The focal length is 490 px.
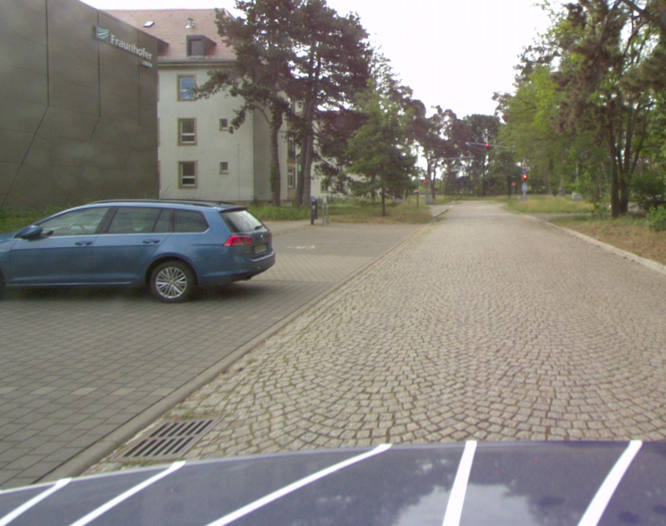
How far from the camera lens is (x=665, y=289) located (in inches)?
296

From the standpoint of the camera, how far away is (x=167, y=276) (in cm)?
797

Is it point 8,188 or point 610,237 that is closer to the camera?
point 610,237

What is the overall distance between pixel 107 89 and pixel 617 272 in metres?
25.0

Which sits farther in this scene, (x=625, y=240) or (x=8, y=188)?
(x=8, y=188)

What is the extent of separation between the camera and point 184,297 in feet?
26.0

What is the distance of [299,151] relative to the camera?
165ft

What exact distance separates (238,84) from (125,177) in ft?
41.8

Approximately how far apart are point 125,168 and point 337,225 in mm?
10828

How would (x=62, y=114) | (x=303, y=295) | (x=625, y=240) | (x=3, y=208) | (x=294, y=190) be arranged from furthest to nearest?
(x=294, y=190) > (x=62, y=114) > (x=3, y=208) > (x=625, y=240) > (x=303, y=295)

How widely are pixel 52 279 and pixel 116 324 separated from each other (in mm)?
1323

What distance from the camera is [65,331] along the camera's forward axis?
746 cm

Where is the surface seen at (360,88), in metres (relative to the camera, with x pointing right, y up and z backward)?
(2.21, 13.55, -37.52)

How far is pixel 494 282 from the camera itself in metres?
8.67

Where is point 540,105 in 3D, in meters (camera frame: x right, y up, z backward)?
(9.47, 7.17, -20.27)

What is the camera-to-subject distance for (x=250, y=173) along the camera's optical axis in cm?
4154

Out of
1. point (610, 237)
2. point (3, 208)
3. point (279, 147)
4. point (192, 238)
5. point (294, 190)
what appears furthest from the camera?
point (294, 190)

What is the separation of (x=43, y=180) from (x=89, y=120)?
12.2ft

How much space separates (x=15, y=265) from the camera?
841 centimetres

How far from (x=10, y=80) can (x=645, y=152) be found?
2743 cm

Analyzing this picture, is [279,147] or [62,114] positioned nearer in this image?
[62,114]

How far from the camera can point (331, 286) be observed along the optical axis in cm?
978

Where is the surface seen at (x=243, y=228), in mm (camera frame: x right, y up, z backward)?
(-1278, 575, -8437)
